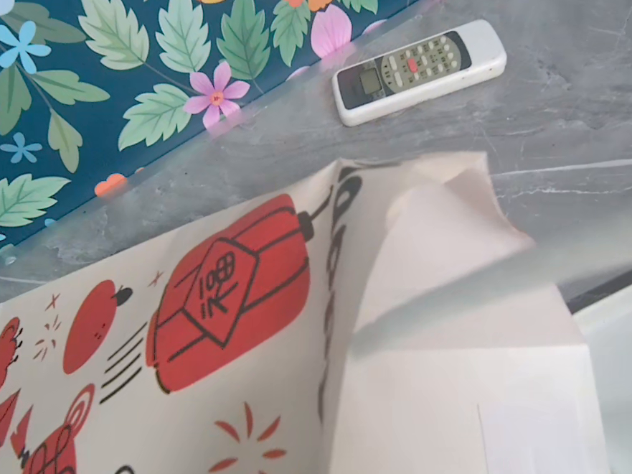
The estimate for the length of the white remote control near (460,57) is 13.3 cm.
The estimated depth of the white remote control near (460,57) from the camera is 37.3 cm.
